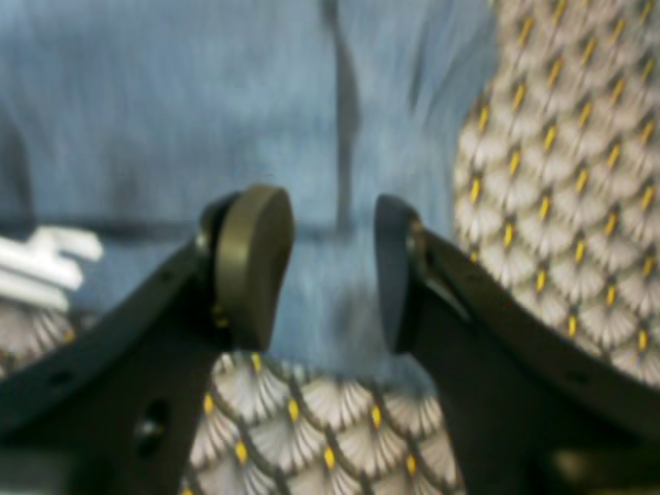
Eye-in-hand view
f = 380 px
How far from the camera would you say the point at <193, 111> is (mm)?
around 172 mm

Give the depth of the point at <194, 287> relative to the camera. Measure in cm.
around 8.1 cm

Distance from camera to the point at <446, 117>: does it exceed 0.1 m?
yes

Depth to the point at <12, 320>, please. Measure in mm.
around 150 mm

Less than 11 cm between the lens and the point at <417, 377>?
no

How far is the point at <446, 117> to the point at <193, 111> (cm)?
around 12.5 cm

